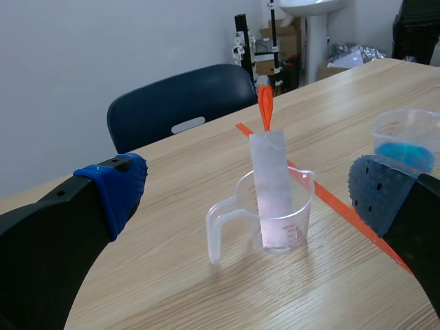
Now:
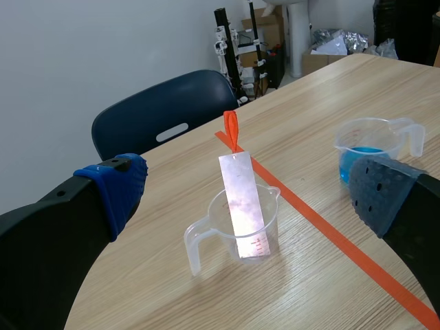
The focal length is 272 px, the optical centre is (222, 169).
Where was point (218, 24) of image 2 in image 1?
[238, 29]
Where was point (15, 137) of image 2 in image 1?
[28, 119]
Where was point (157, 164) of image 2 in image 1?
[175, 151]
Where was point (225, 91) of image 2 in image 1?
[246, 87]
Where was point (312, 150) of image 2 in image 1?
[340, 146]
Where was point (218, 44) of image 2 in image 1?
[236, 49]
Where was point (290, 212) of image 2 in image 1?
[318, 205]
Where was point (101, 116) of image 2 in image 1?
[117, 102]
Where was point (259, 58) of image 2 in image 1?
[276, 66]
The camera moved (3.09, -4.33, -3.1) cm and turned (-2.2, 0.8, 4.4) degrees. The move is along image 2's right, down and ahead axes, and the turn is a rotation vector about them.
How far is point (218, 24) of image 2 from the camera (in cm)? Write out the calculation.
In image 1: (238, 29)
Lens distortion: small
Corrected for the turn = (238, 29) rotated by (2.2, -0.8, -4.4) degrees = (223, 15)
Parallax in y = 15 - 24 = -9 px, too small to triangulate
Depth ≈ 182.1 cm
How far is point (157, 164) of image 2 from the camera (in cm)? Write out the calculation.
In image 1: (175, 151)
Lens distortion: small
Corrected for the turn = (175, 151) rotated by (2.2, -0.8, -4.4) degrees = (169, 144)
Parallax in y = 144 - 164 = -20 px
Pixels from centre = 144 - 169 = -25 px
Depth = (focal length × move down - pixels from centre × move ahead) / parallax = (272 × (-4.33) - (-25) × (-3.1)) / (-20) = (-1177.76 - 77.5) / (-20) = -1255.26 / (-20) = 62.8 cm
